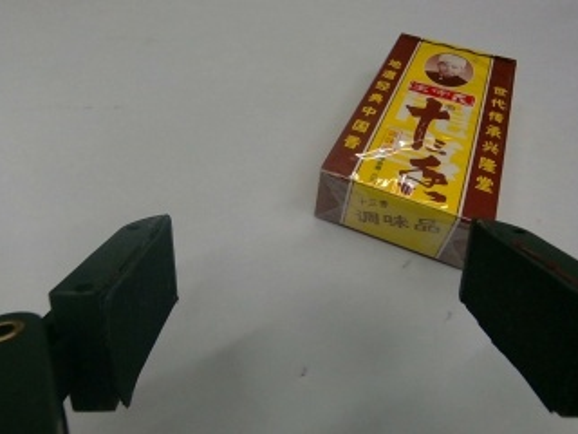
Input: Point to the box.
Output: (419, 149)
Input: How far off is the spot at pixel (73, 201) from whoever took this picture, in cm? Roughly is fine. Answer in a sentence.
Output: The spot at pixel (73, 201) sits about 15 centimeters away.
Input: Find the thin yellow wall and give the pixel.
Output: No thin yellow wall in view, so I can't say.
